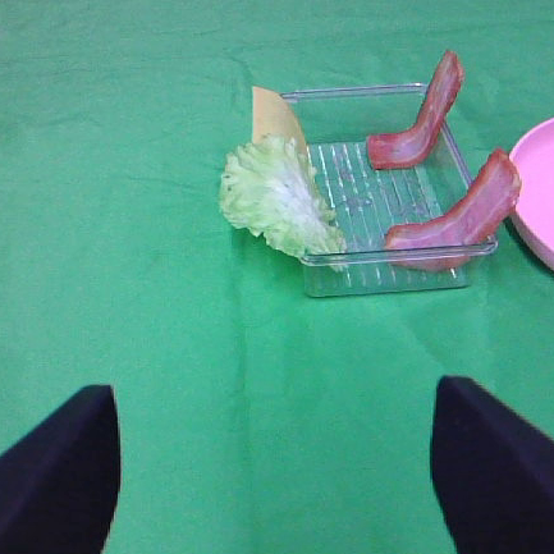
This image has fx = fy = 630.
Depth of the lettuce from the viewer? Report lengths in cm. 43.6 cm.
